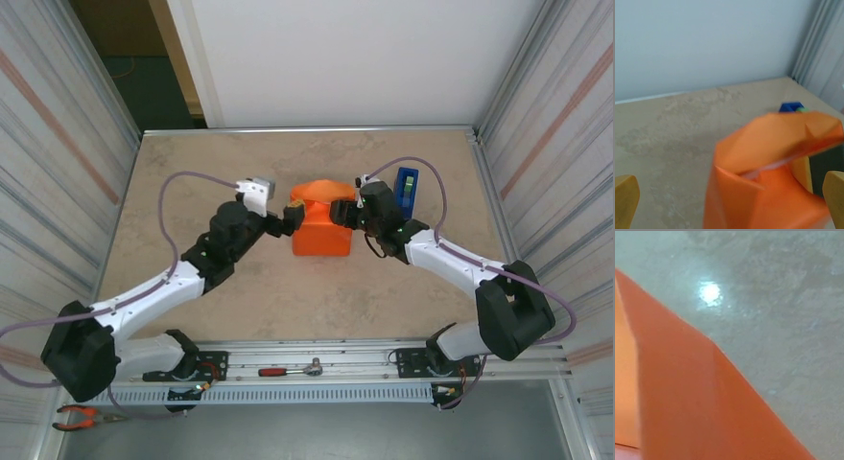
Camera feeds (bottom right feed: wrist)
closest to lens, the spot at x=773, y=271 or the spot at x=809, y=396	spot at x=809, y=396
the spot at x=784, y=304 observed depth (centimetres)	29.8
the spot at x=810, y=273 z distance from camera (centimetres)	30.0
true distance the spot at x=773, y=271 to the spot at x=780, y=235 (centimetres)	3.3
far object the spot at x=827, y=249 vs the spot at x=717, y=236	spot at x=717, y=236
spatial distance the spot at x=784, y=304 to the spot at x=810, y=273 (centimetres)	3.0
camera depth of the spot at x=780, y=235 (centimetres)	33.1
